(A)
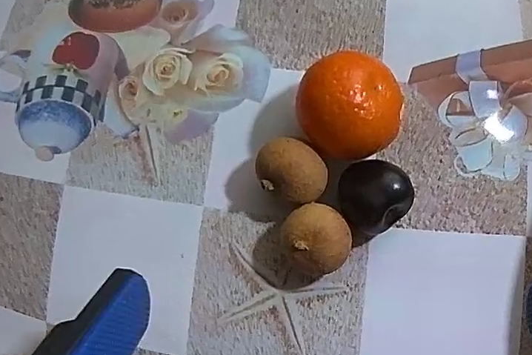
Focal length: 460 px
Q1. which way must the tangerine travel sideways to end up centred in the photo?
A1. left

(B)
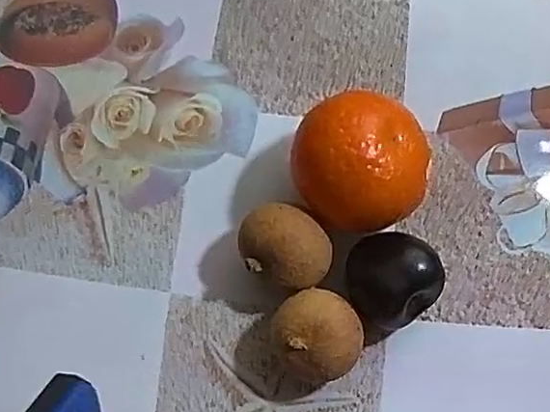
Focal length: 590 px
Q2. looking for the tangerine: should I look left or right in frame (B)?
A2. right

